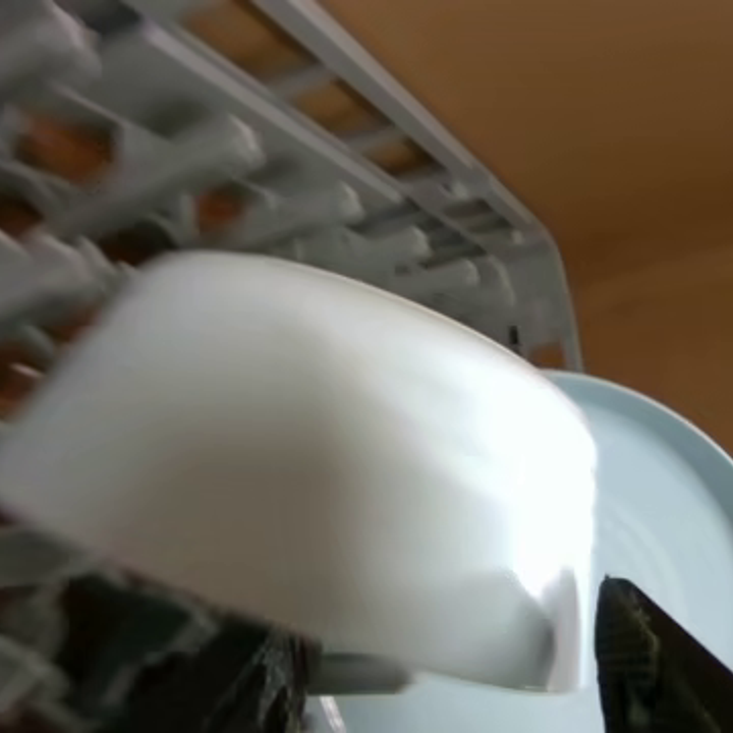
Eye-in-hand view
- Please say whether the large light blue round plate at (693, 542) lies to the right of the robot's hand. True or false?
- True
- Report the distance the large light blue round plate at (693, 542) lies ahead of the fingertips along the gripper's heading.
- The axial distance from the jaws to the large light blue round plate at (693, 542) is 12.2 cm.
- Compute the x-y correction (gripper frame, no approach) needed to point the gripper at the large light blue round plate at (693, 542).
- To center the large light blue round plate at (693, 542) on the tool axis, the gripper moves 8.7 cm to the right and 8.9 cm down.
